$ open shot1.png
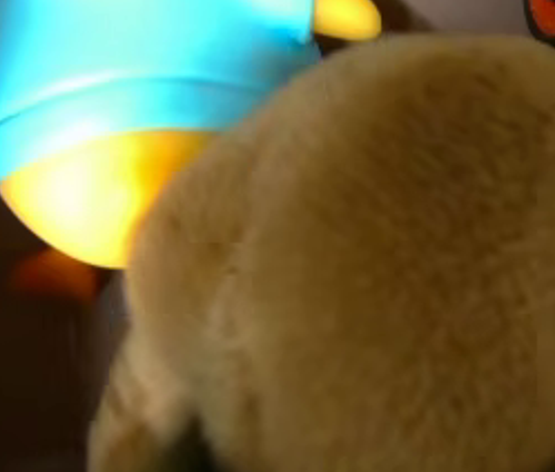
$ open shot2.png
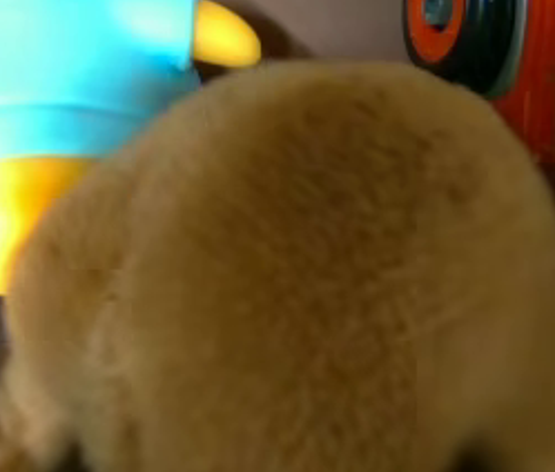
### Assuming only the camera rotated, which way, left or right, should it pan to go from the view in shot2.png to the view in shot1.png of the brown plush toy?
left

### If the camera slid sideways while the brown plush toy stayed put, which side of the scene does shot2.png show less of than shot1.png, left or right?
left

